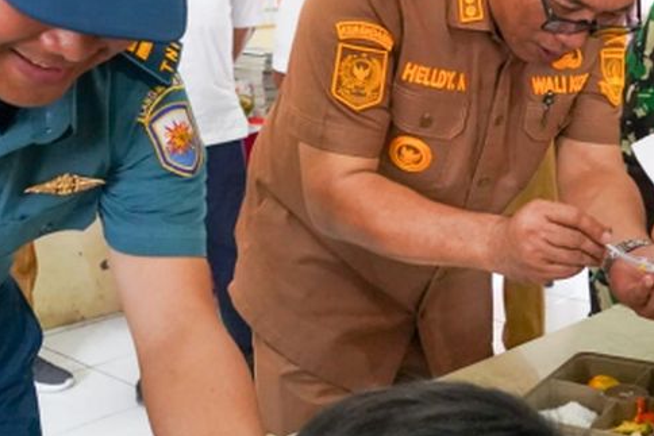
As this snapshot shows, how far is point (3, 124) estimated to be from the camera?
1.30 metres

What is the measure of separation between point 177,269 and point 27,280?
2870mm

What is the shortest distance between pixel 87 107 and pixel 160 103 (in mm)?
91

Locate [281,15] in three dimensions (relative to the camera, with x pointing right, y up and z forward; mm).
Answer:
(-158, 736, 3965)

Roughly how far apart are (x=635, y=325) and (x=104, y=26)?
1493 millimetres

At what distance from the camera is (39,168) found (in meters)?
1.34

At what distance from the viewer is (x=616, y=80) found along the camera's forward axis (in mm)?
2127

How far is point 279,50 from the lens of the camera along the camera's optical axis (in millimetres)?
4021

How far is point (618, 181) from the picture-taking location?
6.83 feet

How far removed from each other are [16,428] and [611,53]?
128cm

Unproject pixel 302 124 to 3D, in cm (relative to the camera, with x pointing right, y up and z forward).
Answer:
(-4, 16, 189)

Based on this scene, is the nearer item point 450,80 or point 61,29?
point 61,29

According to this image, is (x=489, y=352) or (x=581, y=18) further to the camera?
(x=489, y=352)

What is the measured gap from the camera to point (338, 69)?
1.85m

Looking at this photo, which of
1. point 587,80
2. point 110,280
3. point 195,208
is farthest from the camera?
point 110,280

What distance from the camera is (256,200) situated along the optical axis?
217 cm

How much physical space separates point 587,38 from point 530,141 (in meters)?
0.31

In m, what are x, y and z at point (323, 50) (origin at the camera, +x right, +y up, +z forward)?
(0.00, 0.29, 1.86)

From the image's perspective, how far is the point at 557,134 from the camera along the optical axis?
7.09 ft

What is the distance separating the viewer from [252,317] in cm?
214

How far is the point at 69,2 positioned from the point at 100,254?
12.6 feet

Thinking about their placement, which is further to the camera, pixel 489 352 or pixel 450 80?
pixel 489 352

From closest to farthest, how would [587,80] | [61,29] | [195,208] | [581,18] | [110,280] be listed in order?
[61,29] → [195,208] → [581,18] → [587,80] → [110,280]
